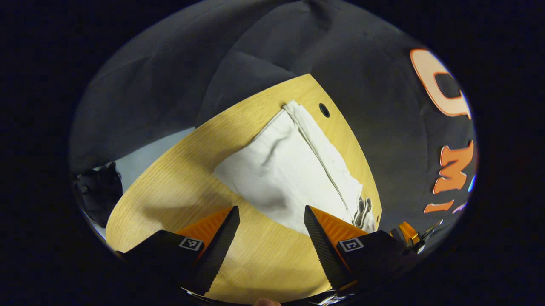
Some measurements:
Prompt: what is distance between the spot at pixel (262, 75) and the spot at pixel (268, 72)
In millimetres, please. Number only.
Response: 28

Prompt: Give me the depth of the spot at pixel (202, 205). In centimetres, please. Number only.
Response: 15.8

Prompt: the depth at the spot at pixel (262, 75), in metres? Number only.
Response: 0.432

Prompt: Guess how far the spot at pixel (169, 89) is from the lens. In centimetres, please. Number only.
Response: 29.9

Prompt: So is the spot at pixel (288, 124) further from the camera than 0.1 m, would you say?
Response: Yes.

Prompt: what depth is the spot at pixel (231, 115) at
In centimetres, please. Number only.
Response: 22.4

